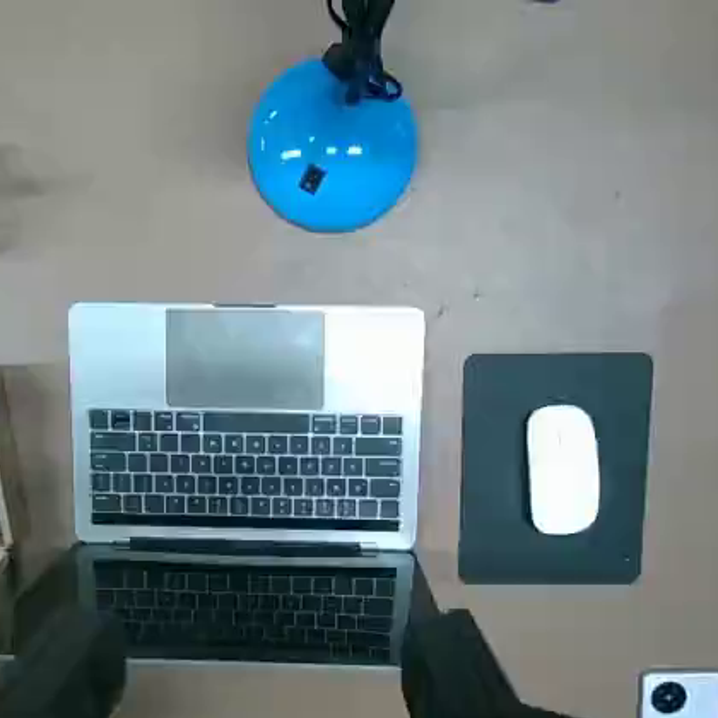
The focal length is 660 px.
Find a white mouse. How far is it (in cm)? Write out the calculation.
Position in the image: (561, 465)
Edge pixels: (563, 406), (563, 534)
Apparent size = 534 − 406 = 128 px
True size ≈ 11.1 cm
Distance from the camera = focal length × true size / apparent size = 660 × 11.1 / 128 = 57.2 cm
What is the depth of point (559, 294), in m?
0.56
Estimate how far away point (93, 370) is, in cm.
57.3
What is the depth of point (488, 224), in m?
0.56
